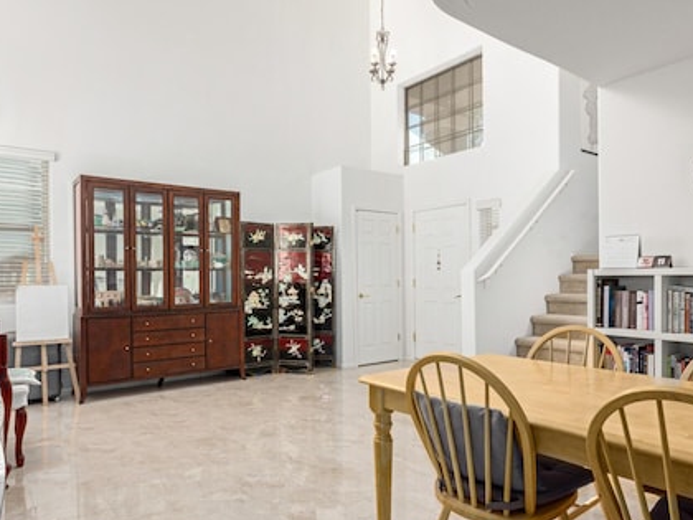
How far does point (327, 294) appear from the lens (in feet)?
21.0

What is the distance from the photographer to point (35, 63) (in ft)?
16.8

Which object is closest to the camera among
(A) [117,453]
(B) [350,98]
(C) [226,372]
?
(A) [117,453]

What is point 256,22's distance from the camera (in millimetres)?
6645

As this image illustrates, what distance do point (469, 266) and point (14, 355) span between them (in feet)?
13.5

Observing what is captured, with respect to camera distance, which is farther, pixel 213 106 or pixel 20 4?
pixel 213 106

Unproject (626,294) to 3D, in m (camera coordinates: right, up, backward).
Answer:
(1.84, -0.23, -3.48)

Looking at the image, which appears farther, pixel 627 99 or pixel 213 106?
pixel 213 106

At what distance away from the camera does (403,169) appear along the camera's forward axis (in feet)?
23.6

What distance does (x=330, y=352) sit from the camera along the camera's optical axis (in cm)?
642

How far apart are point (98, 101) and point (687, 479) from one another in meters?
5.74

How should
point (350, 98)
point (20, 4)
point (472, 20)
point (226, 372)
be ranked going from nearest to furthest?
point (472, 20) < point (20, 4) < point (226, 372) < point (350, 98)

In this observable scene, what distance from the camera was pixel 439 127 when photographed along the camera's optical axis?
698 centimetres

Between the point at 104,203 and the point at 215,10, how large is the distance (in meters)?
2.73

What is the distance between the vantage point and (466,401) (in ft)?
5.52

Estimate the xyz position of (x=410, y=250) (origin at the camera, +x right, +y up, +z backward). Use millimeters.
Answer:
(840, 122, -7047)

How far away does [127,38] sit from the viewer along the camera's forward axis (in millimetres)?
5684

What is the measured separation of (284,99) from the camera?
22.4 feet

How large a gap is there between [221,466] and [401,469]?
1084 mm

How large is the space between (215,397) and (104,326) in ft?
3.94

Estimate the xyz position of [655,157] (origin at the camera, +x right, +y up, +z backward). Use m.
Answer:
(2.02, 0.66, -3.48)

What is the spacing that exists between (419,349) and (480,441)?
526 centimetres
